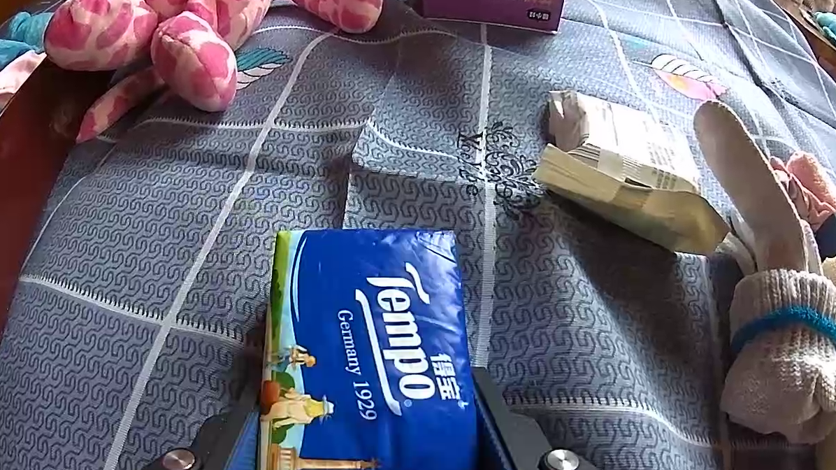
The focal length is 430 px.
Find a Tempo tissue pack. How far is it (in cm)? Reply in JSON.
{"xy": [372, 361], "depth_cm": 9.8}
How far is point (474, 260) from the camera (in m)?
0.133
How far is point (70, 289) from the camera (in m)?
0.142
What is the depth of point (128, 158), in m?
0.188
